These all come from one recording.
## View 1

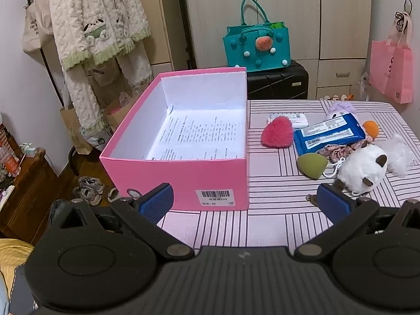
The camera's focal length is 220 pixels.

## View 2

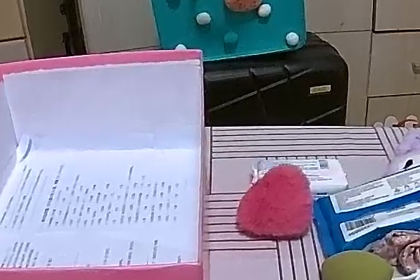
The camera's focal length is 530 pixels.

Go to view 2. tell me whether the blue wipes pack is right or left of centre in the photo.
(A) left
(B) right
(B) right
